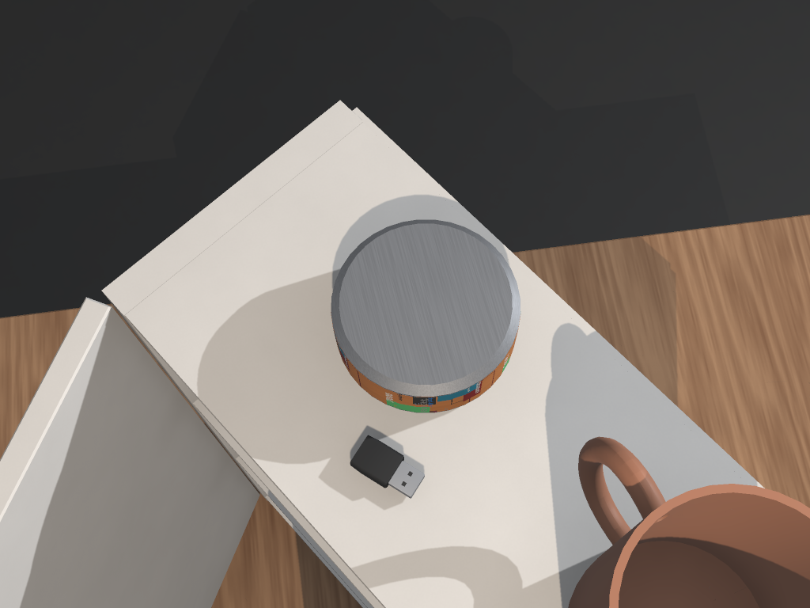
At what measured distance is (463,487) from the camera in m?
0.463

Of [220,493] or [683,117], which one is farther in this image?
[683,117]

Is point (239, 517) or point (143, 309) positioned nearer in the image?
point (143, 309)

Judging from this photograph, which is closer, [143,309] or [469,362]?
[469,362]

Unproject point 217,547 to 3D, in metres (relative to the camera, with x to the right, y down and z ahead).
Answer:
(-0.156, 0.202, 0.858)

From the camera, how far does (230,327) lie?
493mm

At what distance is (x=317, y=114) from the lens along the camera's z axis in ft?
6.483

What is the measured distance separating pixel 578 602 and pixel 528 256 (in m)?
0.644

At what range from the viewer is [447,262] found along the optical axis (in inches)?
18.29

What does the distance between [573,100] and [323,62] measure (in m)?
0.492

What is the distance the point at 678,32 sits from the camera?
6.654 ft

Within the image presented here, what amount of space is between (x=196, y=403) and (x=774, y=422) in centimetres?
57.8

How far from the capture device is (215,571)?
34.69 inches

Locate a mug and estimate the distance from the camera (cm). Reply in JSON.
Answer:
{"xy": [693, 543], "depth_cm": 44.3}

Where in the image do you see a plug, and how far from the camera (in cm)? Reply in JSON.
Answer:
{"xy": [386, 467], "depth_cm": 45.8}

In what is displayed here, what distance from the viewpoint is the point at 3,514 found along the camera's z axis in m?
0.463

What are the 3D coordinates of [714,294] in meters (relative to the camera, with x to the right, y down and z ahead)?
(0.304, -0.009, 1.013)

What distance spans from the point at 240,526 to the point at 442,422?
1.615ft

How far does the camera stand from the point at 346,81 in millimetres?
2001
